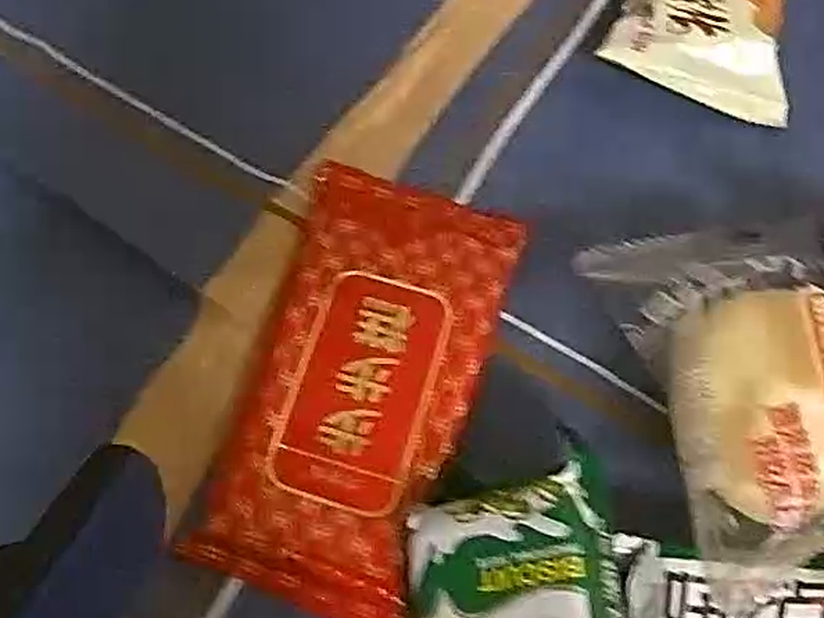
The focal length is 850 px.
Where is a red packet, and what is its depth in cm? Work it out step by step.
Location: (386, 318)
Edge pixels: (260, 369), (458, 433)
Size in pixels = sqrt((458 - 260)**2 + (433 - 369)**2) = 208 px
Actual size ~ 5.1 cm
Distance from the camera = focal length * actual size / size in pixels = 850 * 5.1 / 208 = 20.8 cm
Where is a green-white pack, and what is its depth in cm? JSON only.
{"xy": [518, 593], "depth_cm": 15.8}
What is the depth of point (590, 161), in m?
0.25
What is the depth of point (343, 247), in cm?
22.0
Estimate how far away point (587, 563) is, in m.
0.16
